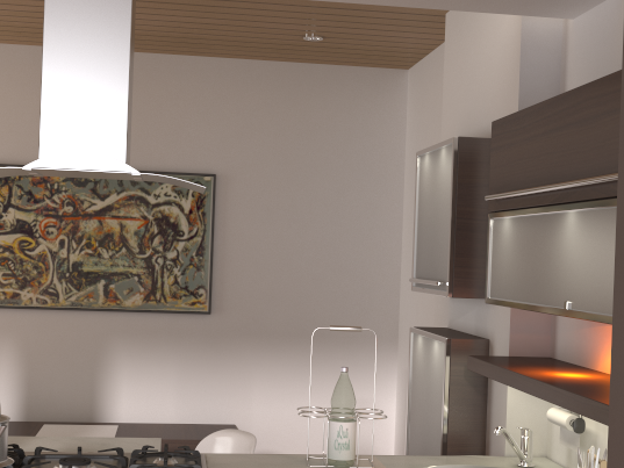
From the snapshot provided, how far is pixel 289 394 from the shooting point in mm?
5947

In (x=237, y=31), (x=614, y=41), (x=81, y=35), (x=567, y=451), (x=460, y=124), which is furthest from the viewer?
(x=237, y=31)

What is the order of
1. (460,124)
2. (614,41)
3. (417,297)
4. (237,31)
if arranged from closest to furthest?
1. (614,41)
2. (460,124)
3. (237,31)
4. (417,297)

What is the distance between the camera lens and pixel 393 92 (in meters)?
6.06

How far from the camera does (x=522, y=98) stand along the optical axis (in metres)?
3.62

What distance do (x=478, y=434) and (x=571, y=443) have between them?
585 millimetres

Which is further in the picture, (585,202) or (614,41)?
(614,41)

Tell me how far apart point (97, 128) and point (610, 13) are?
1625 millimetres

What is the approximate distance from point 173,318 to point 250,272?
0.51 metres

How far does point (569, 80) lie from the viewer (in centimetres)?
355

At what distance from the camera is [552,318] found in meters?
3.62

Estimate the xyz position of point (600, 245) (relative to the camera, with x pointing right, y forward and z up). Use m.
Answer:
(0.70, 2.49, -0.03)

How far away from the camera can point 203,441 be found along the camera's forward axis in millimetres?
4341

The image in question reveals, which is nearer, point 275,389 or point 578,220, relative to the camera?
point 578,220

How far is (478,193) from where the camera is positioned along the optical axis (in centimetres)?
383

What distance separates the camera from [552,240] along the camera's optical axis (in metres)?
2.81

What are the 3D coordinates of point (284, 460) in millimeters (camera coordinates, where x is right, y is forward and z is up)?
(-92, 3390, -749)

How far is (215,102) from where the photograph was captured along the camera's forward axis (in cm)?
592

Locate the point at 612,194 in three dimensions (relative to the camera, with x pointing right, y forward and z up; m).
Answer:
(0.71, 2.42, 0.09)

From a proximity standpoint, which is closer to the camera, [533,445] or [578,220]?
[578,220]

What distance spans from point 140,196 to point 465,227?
2544 mm

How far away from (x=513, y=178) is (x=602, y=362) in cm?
64

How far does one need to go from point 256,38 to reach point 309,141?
32.4 inches
